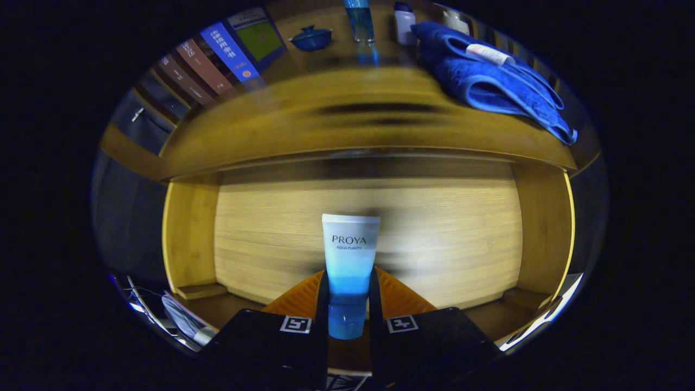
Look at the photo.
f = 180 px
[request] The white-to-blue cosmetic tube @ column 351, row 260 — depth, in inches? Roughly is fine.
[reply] Approximately 4 in.
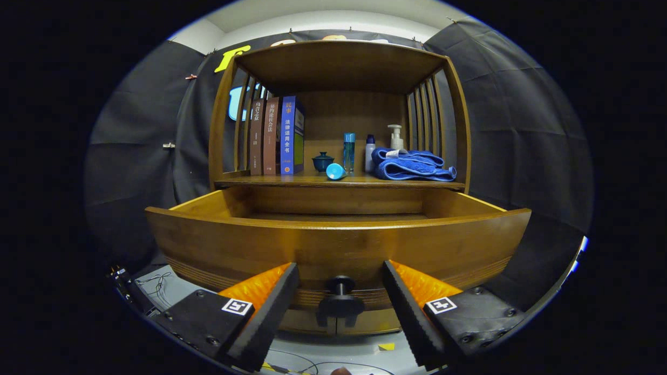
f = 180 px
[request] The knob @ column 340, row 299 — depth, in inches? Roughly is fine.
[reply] Approximately 4 in.
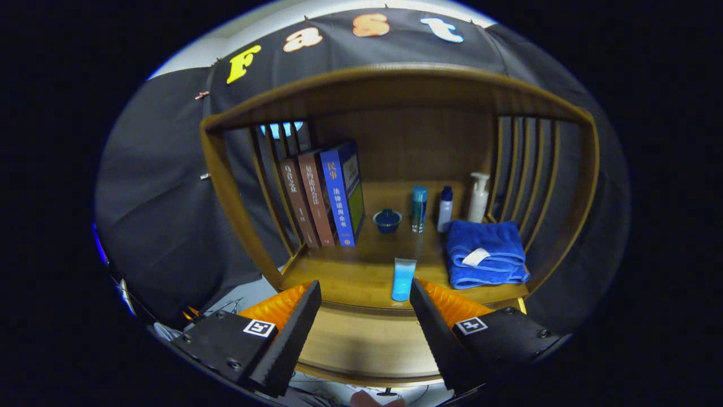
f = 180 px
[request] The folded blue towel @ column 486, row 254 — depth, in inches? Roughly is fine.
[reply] Approximately 12 in.
